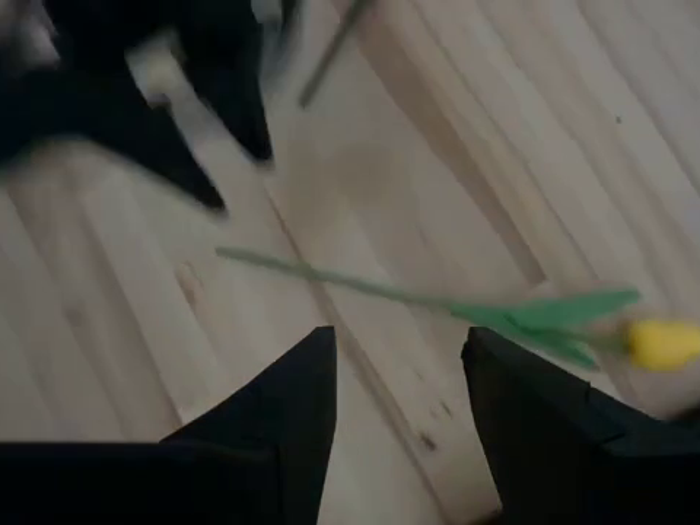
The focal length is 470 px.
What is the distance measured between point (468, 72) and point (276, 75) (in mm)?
142

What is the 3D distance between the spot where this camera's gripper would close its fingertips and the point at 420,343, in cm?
22.4

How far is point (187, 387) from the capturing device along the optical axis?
0.351m

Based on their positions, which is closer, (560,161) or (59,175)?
(560,161)

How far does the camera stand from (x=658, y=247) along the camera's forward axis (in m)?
0.307

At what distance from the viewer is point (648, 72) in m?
0.316

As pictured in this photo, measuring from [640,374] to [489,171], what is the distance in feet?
0.548

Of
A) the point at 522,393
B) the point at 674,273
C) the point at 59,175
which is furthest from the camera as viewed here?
the point at 59,175

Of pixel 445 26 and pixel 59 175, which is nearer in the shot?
pixel 445 26

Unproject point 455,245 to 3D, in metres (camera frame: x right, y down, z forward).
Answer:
(0.074, -0.012, 0.328)

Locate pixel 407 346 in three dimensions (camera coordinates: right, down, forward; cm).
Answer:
(4.0, 5.8, 32.8)

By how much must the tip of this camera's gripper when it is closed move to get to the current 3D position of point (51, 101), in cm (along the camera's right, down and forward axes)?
(-11.6, -7.5, 5.6)

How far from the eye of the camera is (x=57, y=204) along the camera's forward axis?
1.240 feet

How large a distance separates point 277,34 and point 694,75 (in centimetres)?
29.5

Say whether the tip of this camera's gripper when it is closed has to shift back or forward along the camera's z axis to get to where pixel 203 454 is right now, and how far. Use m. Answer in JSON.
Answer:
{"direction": "back", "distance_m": 0.073}

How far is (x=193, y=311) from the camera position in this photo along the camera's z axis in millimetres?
354

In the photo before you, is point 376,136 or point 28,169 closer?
point 376,136

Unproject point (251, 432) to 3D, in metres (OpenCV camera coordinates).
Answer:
(-0.012, 0.021, 0.060)

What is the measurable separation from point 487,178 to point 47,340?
35.5 centimetres

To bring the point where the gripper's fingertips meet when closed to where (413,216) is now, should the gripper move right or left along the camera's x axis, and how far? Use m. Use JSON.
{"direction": "right", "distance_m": 0.032}

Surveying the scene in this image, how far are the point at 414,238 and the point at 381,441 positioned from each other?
0.467ft

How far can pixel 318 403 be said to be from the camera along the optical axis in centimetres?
7.6

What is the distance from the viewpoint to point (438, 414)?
1.054ft

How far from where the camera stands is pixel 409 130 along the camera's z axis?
339 mm

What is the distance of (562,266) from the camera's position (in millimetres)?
316

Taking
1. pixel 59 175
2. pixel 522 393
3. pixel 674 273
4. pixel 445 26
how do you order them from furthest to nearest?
pixel 59 175, pixel 445 26, pixel 674 273, pixel 522 393
